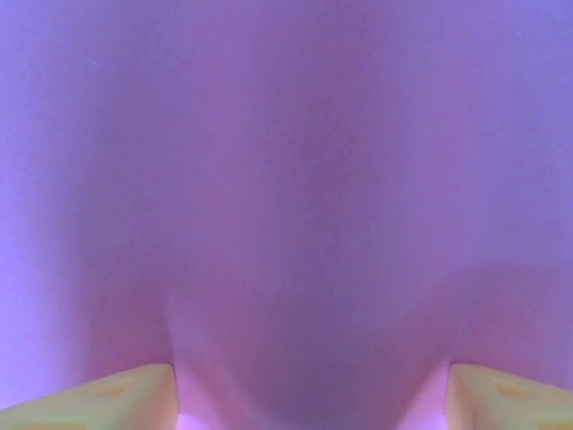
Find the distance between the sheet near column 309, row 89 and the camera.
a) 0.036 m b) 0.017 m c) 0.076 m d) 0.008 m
c) 0.076 m

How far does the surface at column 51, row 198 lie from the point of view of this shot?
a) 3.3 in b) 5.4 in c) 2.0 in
a) 3.3 in

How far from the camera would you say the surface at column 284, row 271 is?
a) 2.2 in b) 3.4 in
b) 3.4 in

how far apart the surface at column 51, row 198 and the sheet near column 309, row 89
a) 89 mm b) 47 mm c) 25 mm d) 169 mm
b) 47 mm

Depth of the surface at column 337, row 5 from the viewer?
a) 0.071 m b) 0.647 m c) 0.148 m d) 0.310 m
a) 0.071 m

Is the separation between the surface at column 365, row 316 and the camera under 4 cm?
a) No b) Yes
a) No

